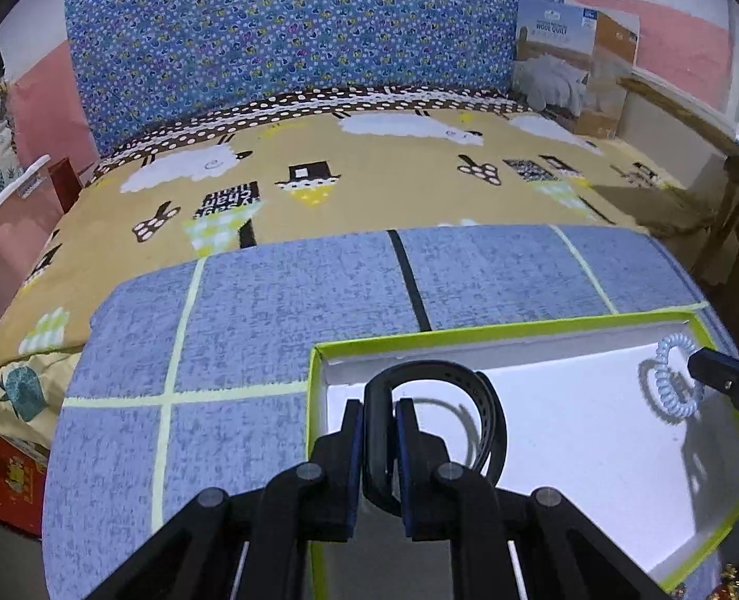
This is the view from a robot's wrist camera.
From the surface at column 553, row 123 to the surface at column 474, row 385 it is 1.200 m.
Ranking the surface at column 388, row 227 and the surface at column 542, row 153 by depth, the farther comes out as the surface at column 542, row 153.
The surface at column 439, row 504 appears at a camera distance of 0.062 m.
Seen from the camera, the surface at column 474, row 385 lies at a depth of 0.123 m.
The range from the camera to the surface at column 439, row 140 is 0.639 m.
